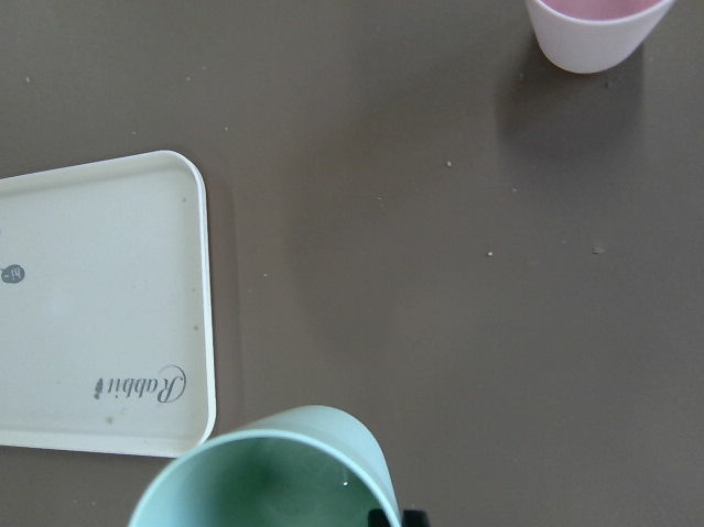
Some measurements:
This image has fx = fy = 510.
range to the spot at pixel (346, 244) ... 33.7 centimeters
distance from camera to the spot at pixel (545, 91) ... 29.8 centimeters
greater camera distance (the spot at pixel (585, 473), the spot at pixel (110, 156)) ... the spot at pixel (110, 156)
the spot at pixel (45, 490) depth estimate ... 41.8 centimeters
